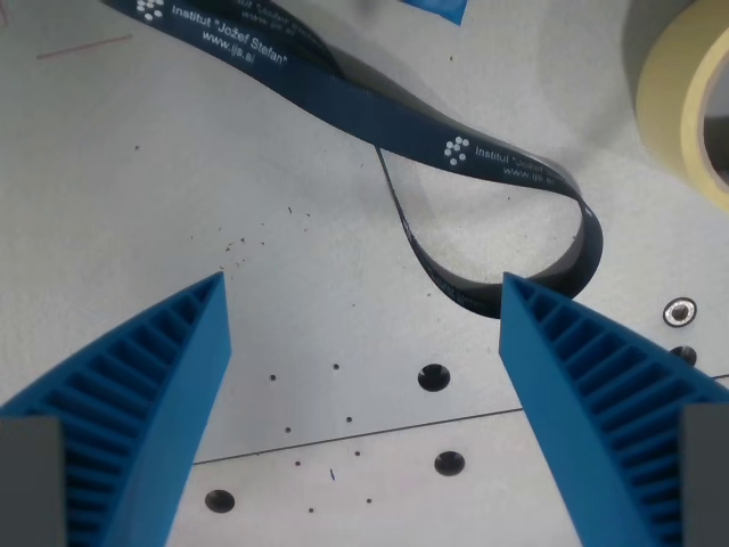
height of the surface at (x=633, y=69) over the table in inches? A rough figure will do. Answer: It's 0 inches up.
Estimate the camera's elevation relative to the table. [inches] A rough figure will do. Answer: It's 13 inches up.
